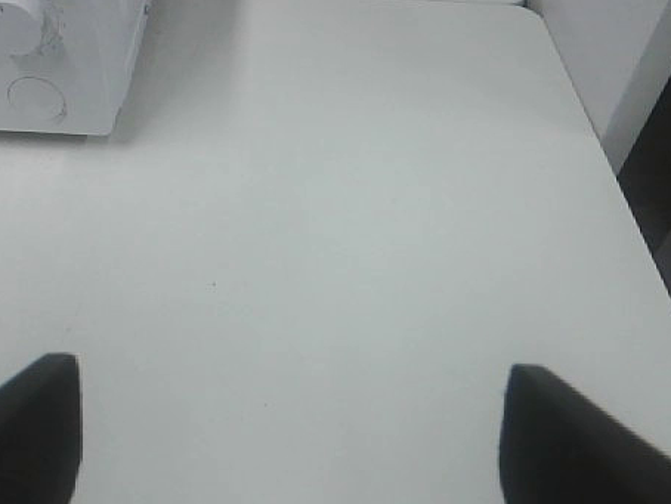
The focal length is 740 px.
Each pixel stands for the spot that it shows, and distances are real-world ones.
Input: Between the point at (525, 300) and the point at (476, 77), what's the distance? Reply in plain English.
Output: The distance separating the point at (525, 300) and the point at (476, 77) is roughly 218 mm.
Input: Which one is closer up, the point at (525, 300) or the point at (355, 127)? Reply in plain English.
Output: From the camera's viewpoint, the closer of the point at (525, 300) and the point at (355, 127) is the point at (525, 300).
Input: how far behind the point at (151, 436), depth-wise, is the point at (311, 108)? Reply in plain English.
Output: Seen from the camera, the point at (311, 108) lies further off than the point at (151, 436) by about 176 mm.
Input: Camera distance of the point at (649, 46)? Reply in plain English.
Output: The depth of the point at (649, 46) is 492 mm.
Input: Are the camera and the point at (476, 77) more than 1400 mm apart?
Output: no
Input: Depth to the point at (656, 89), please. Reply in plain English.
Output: Measured from the camera, the point at (656, 89) is 517 mm away.
